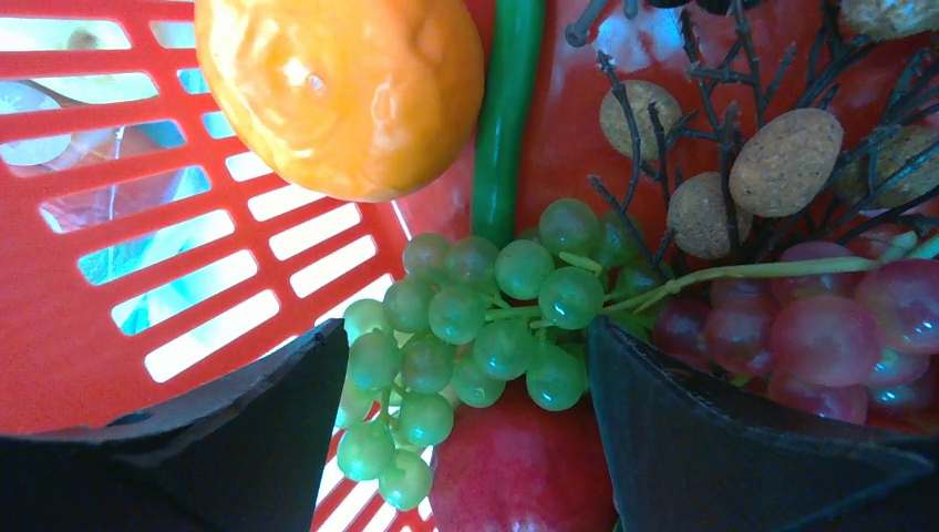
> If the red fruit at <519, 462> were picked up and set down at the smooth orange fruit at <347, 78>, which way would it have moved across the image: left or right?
left
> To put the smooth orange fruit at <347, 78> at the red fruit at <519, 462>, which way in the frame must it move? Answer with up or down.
down
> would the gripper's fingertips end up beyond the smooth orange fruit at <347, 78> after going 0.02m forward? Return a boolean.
false
